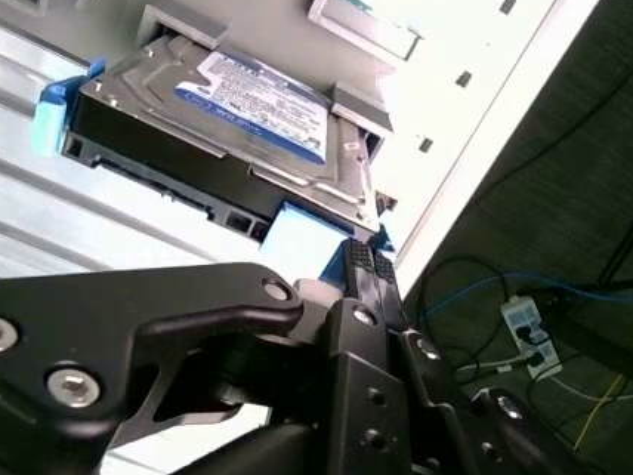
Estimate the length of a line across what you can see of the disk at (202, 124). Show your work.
Physical span ≈ 9.9 cm
Edges: (97, 78), (375, 200)
Span in pixels = √((375 − 97)² + (200 − 78)²) = 304 px
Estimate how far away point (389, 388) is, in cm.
10.0
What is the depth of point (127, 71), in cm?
19.3
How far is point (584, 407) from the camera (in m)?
1.470
